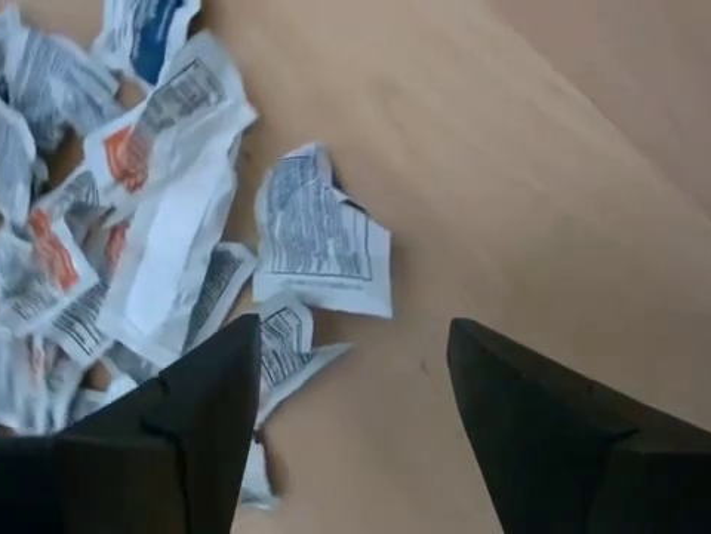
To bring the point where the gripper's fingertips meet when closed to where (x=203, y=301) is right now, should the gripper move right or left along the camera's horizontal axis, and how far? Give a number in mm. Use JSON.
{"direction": "left", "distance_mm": 49}

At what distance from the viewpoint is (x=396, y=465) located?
0.433 feet

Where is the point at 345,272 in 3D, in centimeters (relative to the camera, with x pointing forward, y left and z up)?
(12.9, 0.3, -0.1)

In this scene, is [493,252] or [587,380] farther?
[493,252]

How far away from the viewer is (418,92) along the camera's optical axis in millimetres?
124

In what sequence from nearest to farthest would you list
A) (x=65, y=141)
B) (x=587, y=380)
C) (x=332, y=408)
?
(x=587, y=380), (x=332, y=408), (x=65, y=141)

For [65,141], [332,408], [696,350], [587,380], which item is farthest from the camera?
[65,141]

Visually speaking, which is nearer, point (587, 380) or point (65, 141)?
point (587, 380)

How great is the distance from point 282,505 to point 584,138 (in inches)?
5.15

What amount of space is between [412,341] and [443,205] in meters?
0.036

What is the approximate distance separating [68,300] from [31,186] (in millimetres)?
47

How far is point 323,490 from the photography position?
14.1 cm

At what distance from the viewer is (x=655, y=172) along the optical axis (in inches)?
4.16

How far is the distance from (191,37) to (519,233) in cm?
11.6

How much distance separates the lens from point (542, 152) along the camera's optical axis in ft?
0.373

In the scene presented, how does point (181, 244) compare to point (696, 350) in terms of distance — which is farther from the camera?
point (181, 244)

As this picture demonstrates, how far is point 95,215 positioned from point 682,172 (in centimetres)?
17.0

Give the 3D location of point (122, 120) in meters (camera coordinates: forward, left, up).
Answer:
(0.152, 0.077, 0.048)

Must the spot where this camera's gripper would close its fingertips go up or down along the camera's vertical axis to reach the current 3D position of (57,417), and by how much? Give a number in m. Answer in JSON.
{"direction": "down", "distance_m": 0.039}

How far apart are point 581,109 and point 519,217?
1.05 inches

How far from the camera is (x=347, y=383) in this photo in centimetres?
13.6

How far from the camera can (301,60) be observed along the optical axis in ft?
0.449

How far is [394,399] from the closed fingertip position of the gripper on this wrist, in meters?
0.028

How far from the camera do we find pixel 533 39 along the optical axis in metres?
0.113

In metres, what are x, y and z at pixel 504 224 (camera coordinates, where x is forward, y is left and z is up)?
(0.118, -0.035, 0.010)

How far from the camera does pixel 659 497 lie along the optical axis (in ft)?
0.175

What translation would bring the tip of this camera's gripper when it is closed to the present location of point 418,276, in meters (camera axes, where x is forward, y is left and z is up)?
(0.017, -0.015, 0.016)
